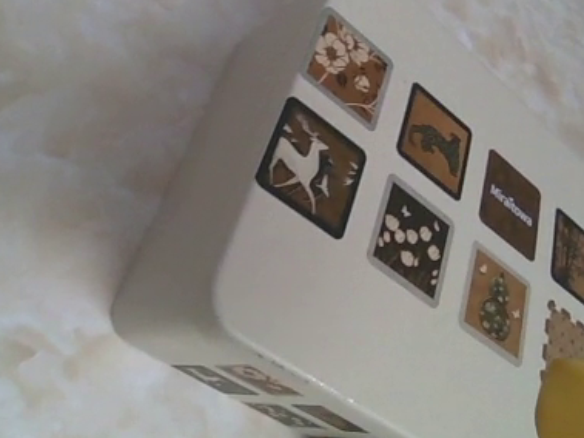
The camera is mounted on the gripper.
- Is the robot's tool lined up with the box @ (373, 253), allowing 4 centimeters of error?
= no
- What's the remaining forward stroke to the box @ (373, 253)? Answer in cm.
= 11.1
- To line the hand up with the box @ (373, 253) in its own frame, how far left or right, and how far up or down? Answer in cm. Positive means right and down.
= (4.9, 5.1)
